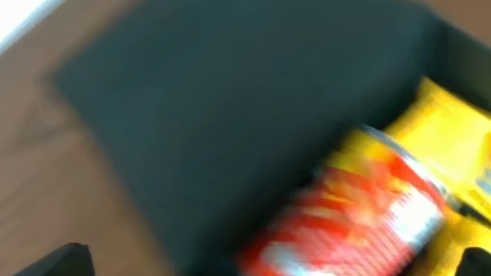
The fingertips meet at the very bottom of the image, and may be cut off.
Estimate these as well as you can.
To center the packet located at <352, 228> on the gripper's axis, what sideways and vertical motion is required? In the end effector's frame, pointing the fingers straight at the packet located at <352, 228> calls for a shift of 4.0 centimeters to the right and 8.4 centimeters down.
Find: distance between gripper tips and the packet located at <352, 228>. Straight-line range from the fingertips to the packet located at <352, 228>: 14.4 centimeters.
